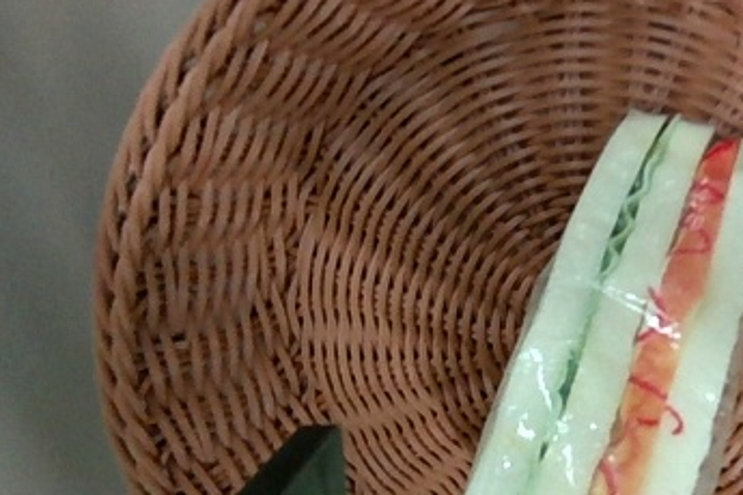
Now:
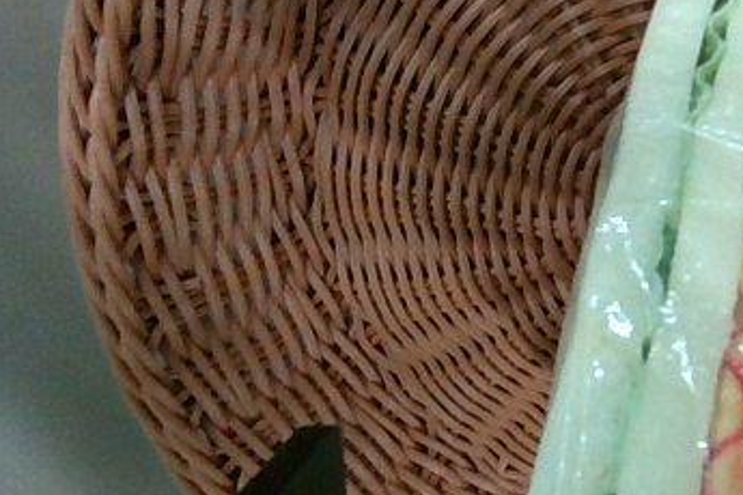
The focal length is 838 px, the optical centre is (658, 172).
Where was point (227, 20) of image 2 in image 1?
[250, 138]
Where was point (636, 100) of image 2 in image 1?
[562, 258]
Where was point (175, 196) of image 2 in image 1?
[182, 272]
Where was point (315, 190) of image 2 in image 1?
[294, 275]
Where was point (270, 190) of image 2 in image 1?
[257, 272]
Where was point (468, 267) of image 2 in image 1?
[412, 356]
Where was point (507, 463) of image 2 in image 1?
out of view
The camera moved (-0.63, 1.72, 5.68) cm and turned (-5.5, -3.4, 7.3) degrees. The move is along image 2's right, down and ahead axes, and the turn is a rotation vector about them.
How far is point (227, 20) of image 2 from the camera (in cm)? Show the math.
In image 1: (250, 138)
Lens distortion: small
Corrected for the turn = (250, 138) rotated by (5.5, 3.4, -7.3) degrees = (302, 107)
Parallax in y = 107 - 20 = 87 px
Pixels from centre = 107 - 172 = -65 px
Depth = (focal length × move down - pixels from centre × move ahead) / parallax = (838 × 1.72 - (-65) × 5.68) / 87 = (1441.36 - (-369.2)) / 87 = 1810.56 / 87 = 20.8 cm
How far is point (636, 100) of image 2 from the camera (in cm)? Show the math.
In image 1: (562, 258)
Lens distortion: small
Corrected for the turn = (562, 258) rotated by (5.5, 3.4, -7.3) degrees = (619, 185)
Parallax in y = 185 - 100 = 85 px
Pixels from centre = 185 - 172 = 13 px
Depth = (focal length × move down - pixels from centre × move ahead) / parallax = (838 × 1.72 - 13 × 5.68) / 85 = (1441.36 - 73.84) / 85 = 1367.52 / 85 = 16.1 cm
